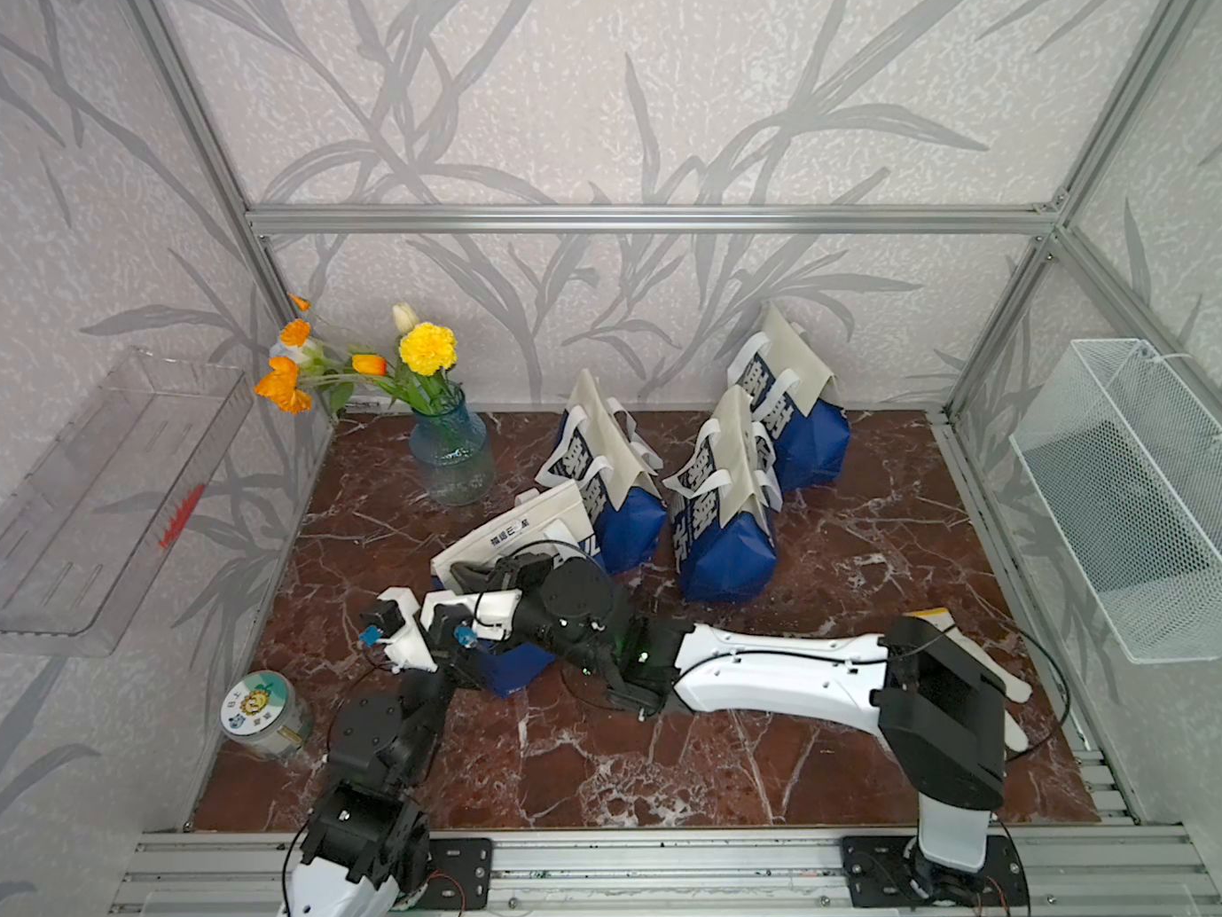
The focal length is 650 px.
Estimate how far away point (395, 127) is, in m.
0.880
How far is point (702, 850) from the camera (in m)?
0.779
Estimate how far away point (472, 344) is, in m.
1.163
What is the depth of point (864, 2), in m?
0.776
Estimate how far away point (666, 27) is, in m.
0.799
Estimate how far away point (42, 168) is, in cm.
65.1
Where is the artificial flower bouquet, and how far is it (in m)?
(298, 364), 0.923 m
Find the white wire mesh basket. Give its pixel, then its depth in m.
(1121, 513), 1.071 m
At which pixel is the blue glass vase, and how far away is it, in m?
(451, 458), 1.010 m
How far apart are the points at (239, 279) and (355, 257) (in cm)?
17.0
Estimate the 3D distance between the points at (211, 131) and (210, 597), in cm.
62.7
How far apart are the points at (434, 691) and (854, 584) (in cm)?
64.2
